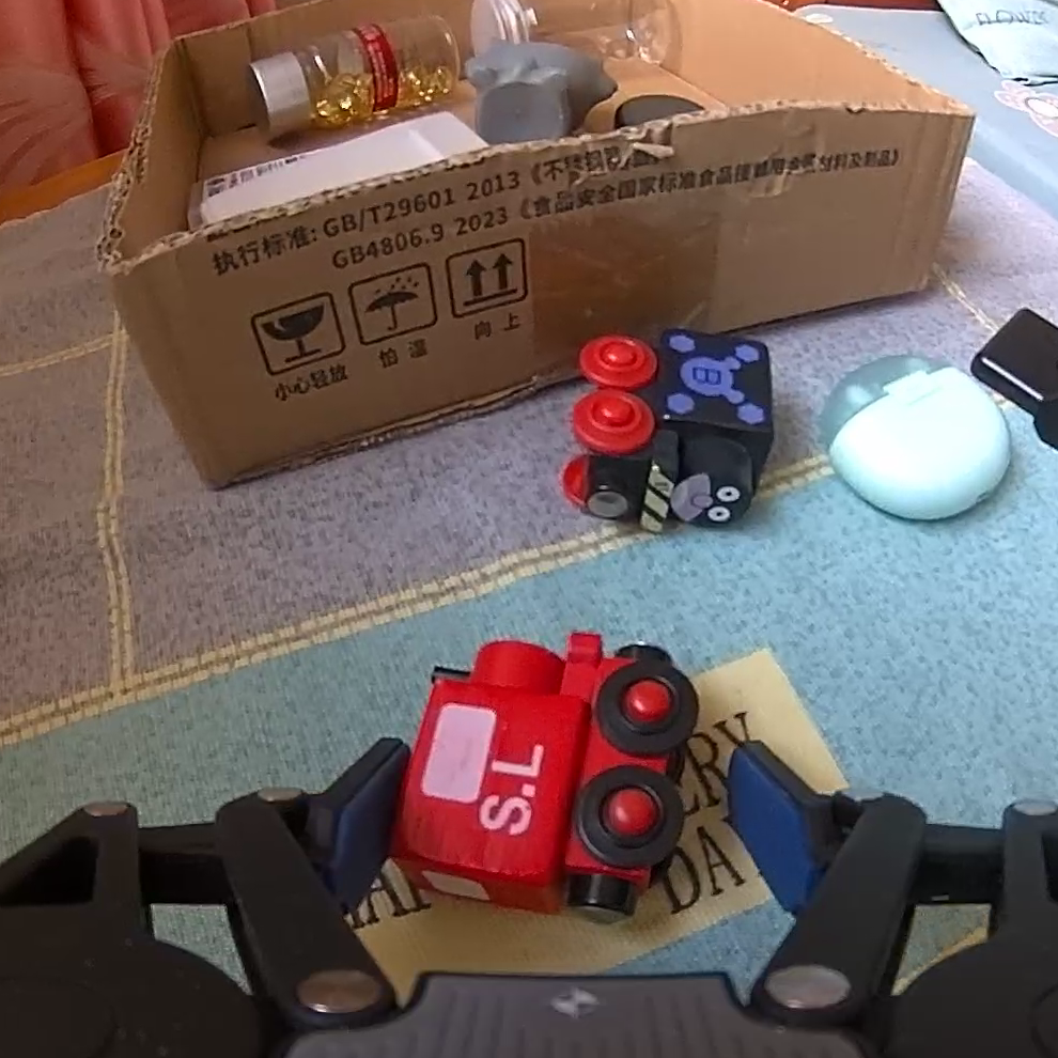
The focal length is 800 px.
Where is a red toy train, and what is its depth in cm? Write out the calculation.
Pixel: (538, 796)
Edges: (414, 745), (678, 794)
Apparent size = sqrt((678 - 414)^2 + (794 - 745)^2) = 269 px
Physical size: about 4.4 cm
Distance = focal length * physical size / apparent size = 800 * 4.4 / 269 = 13.1 cm
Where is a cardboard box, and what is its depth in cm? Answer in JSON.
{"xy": [389, 305], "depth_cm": 18.1}
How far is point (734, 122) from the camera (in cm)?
17.4
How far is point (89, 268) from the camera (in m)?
0.269
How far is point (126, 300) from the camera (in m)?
0.148
